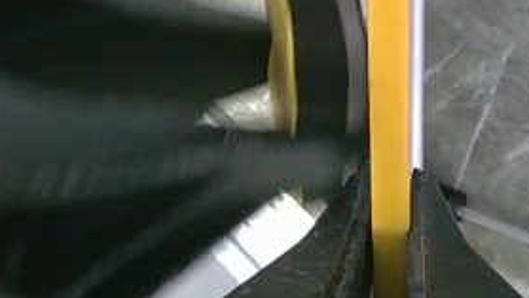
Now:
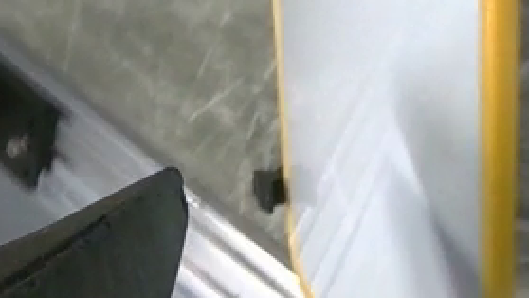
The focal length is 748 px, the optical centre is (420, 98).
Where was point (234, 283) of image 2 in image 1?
hidden
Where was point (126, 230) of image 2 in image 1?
on the gripper
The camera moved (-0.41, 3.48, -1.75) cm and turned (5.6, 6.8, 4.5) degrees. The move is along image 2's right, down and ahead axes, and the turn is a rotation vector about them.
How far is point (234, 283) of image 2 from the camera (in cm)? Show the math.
In image 1: hidden, so can't triangulate
Depth ≈ 41.8 cm
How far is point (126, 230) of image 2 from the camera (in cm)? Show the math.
In image 1: it moves with the camera, so can't triangulate
Depth ≈ 12.1 cm
